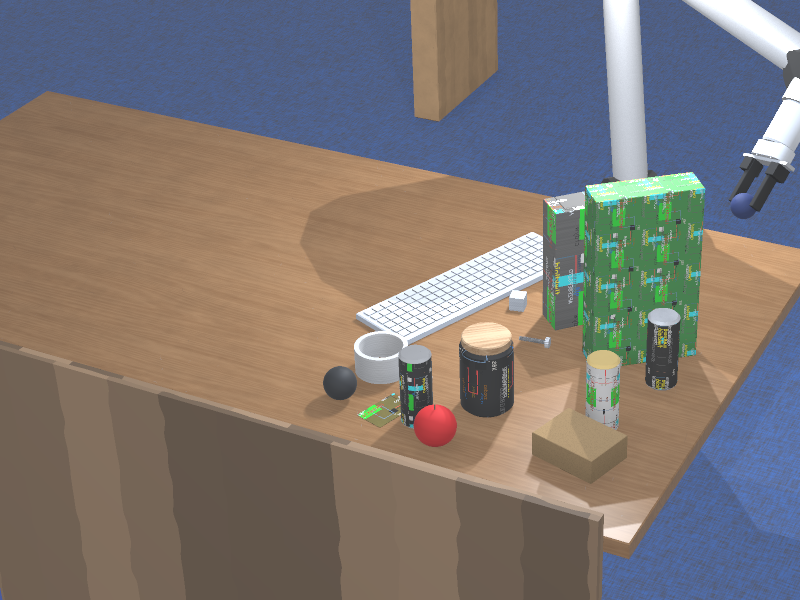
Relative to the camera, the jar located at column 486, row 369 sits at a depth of 2.9 meters.
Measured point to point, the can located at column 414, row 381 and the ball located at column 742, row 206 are 0.6 meters apart.
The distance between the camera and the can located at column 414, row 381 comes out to 2.9 meters.
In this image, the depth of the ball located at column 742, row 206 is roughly 2.9 meters.
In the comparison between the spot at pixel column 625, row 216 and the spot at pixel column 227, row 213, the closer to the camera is the spot at pixel column 625, row 216.
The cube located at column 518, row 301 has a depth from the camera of 3.2 meters.
